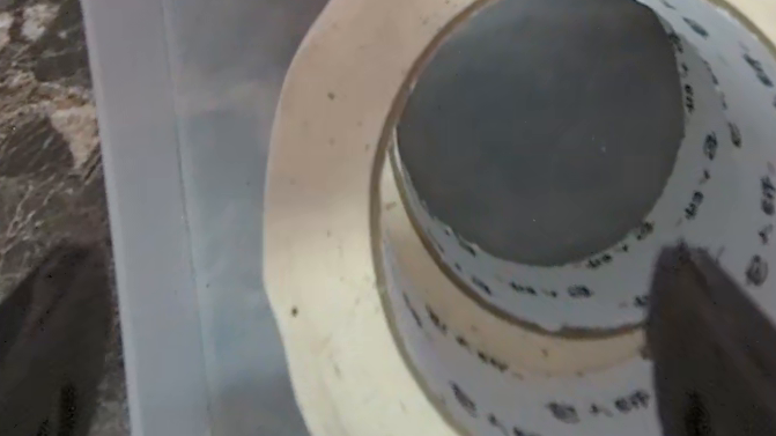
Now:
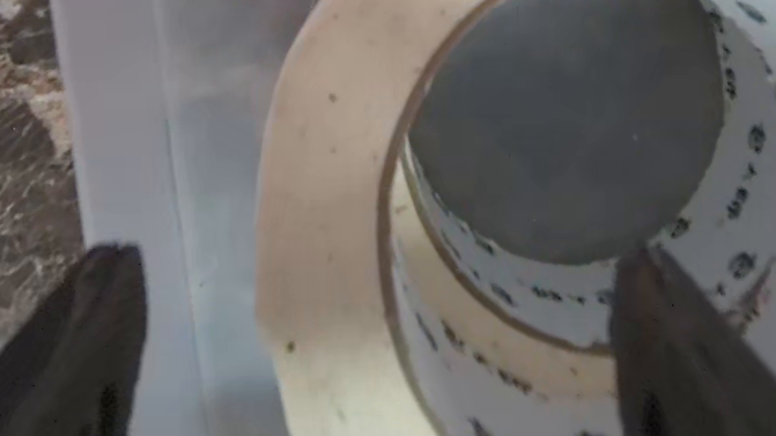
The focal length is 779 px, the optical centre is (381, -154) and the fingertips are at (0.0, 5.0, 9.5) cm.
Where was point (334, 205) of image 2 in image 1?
[331, 189]
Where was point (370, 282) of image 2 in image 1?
[363, 257]
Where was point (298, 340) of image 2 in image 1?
[301, 305]
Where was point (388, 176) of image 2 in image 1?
[378, 168]
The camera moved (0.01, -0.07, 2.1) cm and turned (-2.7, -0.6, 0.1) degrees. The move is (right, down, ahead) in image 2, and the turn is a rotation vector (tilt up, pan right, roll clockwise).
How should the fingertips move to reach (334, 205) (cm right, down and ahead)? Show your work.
Match in image 1: (331, 189)
Lens distortion: small
Corrected for the turn = (331, 189) rotated by (2.7, 0.6, -0.1) degrees = (341, 146)
Shift in y = 146 - 205 = -59 px
Pixels from centre = 146 - (-154) = 300 px
Depth = (focal length * move down - pixels from centre * move ahead) / shift = (779 * (-0.07) - 300 * 2.1) / (-59) = (-54.53 - 630) / (-59) = -684.53 / (-59) = 11.6 cm
Right of the camera: about -0.7 cm
Down from the camera: about 5.0 cm
From the fingertips = (right, down, depth) - fingertips = (-0.7, 5.0, 11.6) - (0.0, 5.0, 9.5) = (-0.7, 0.0, 2.1) cm
Between the fingers? no
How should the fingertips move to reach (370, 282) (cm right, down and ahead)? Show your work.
Match in image 1: (363, 257)
Lens distortion: small
Corrected for the turn = (363, 257) rotated by (2.7, 0.6, -0.1) degrees = (372, 211)
Shift in y = 211 - 282 = -71 px
Pixels from centre = 211 - (-154) = 365 px
Depth = (focal length * move down - pixels from centre * move ahead) / shift = (779 * (-0.07) - 365 * 2.1) / (-71) = (-54.53 - 766.5) / (-71) = -821.03 / (-71) = 11.6 cm
Right of the camera: about -0.1 cm
Down from the camera: about 6.1 cm
From the fingertips = (right, down, depth) - fingertips = (-0.1, 6.1, 11.6) - (0.0, 5.0, 9.5) = (-0.1, 1.1, 2.1) cm
Between the fingers? maybe
